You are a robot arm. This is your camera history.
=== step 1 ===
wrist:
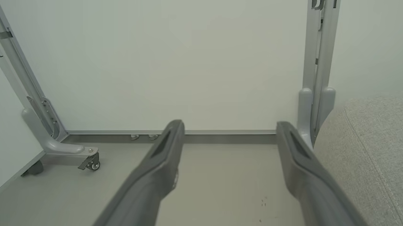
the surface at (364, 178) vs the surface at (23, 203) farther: surface at (23, 203)
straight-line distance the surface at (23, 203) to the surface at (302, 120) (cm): 97.4
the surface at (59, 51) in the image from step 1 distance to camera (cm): 82.4
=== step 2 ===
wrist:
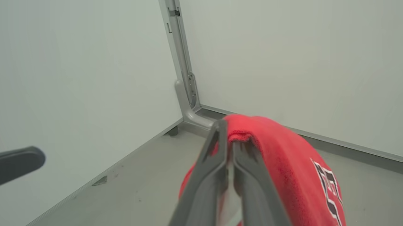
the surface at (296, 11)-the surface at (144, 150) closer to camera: surface at (296, 11)
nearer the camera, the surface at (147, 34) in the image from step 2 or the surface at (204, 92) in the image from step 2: surface at (147, 34) in the image from step 2
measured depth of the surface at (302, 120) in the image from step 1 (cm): 74.2
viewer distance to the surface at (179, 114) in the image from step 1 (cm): 85.2
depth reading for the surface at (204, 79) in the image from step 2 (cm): 101.5
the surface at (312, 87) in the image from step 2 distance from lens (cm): 71.8
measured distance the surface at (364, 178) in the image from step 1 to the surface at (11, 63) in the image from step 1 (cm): 103.4
